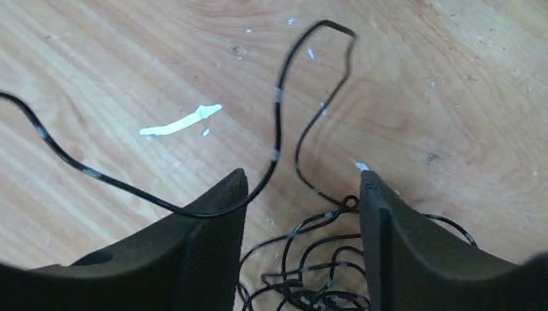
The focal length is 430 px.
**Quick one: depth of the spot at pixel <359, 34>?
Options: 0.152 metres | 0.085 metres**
0.152 metres

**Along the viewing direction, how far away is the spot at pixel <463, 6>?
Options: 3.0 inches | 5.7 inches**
5.7 inches

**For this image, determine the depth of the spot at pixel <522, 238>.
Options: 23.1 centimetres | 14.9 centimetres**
14.9 centimetres

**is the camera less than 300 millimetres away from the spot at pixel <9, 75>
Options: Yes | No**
Yes

